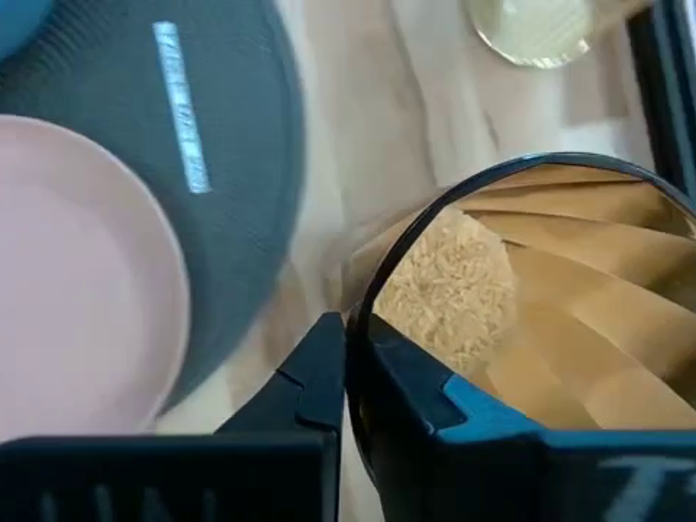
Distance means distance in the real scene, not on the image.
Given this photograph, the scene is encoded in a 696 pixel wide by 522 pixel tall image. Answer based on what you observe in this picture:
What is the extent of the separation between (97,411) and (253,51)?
8.89 inches

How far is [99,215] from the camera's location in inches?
10.12

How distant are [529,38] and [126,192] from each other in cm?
25.1

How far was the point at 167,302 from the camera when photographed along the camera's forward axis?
0.25m

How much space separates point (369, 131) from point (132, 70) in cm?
14.2

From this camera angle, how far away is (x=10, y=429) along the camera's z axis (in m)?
0.25

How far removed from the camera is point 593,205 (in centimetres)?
13.3

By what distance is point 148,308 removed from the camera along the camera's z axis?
0.847ft

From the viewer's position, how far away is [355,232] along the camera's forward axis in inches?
10.98

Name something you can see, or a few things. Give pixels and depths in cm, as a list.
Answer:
- metal spoon [180, 108]: 26.6 cm

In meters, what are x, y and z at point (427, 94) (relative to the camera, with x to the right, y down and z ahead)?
(0.046, -0.099, 0.283)

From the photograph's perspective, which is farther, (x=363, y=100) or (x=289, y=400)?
(x=363, y=100)

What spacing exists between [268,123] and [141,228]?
9.4 cm

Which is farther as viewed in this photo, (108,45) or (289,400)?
(108,45)

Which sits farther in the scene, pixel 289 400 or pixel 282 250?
pixel 282 250

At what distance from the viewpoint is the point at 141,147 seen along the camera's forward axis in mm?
266

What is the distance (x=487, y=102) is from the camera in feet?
0.94

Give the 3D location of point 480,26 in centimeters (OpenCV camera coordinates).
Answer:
(7.9, -14.0, 28.5)
